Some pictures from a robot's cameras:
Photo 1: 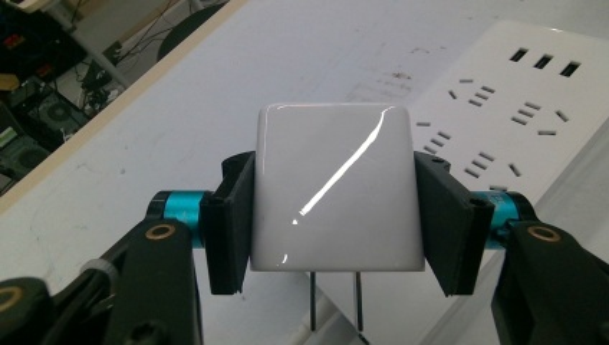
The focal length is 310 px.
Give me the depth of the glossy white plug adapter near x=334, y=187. 79 mm
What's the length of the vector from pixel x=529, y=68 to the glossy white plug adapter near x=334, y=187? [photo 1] 177 mm
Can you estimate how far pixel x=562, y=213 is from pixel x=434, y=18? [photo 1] 201 mm
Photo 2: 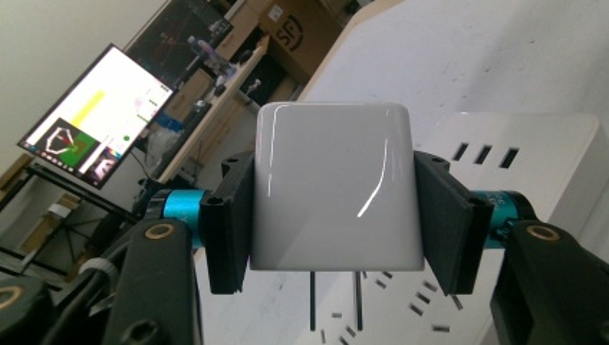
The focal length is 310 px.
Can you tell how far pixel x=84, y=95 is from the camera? 1434 mm
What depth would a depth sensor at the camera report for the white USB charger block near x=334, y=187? 79 mm
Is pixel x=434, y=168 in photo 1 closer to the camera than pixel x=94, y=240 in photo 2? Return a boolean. True
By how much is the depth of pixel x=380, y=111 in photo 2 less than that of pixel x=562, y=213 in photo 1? 79 mm
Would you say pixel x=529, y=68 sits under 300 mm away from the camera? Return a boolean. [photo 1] True
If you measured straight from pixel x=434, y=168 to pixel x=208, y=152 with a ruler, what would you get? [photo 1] 231 mm
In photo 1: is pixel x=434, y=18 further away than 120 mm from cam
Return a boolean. True
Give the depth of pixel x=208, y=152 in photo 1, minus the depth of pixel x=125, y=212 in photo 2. -2443 mm
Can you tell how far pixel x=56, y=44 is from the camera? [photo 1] 2103 mm
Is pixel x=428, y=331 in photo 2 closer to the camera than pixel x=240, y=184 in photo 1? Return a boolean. False
